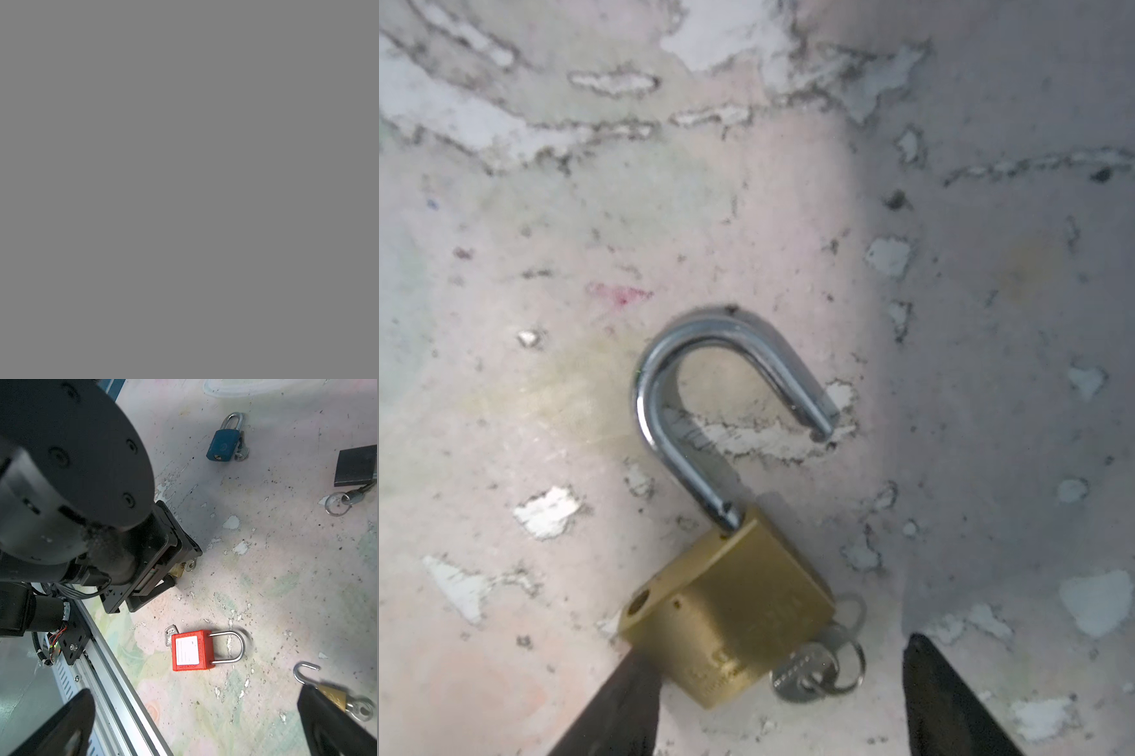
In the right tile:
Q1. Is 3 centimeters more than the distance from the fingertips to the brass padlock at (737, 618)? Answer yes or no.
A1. Yes.

